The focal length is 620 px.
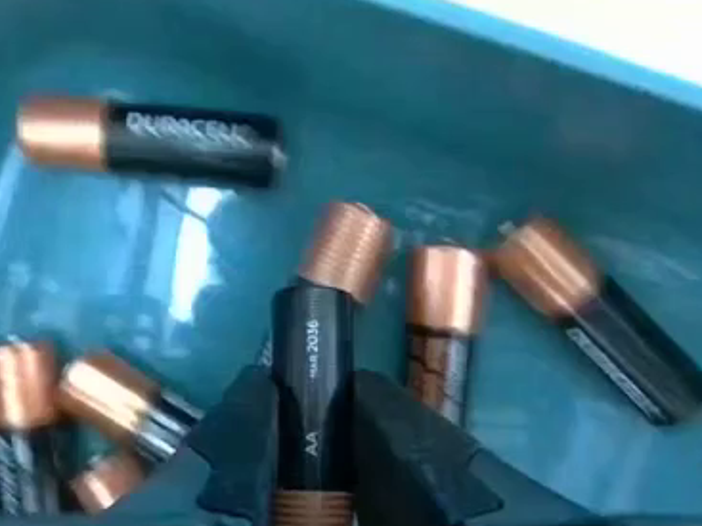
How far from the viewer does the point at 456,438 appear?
7.8 centimetres

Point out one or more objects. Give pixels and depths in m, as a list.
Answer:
- copper-ended battery (314, 393): 0.091 m

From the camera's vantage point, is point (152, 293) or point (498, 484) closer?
point (498, 484)

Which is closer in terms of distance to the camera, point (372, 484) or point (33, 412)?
point (372, 484)

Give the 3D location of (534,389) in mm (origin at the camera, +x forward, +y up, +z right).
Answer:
(130, -26, 36)

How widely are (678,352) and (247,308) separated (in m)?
0.081

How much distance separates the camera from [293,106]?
4.75 inches

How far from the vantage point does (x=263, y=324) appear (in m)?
0.123

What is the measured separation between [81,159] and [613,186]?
98mm

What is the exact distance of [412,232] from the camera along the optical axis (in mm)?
126

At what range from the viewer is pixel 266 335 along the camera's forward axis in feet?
0.403

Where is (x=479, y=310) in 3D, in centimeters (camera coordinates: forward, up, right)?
(12.0, -0.9, 2.3)

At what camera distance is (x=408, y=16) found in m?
0.086

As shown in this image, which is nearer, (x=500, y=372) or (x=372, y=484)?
(x=372, y=484)

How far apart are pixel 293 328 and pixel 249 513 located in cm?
3.9

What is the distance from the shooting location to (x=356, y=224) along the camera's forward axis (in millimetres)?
114

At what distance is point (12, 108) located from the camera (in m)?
0.115
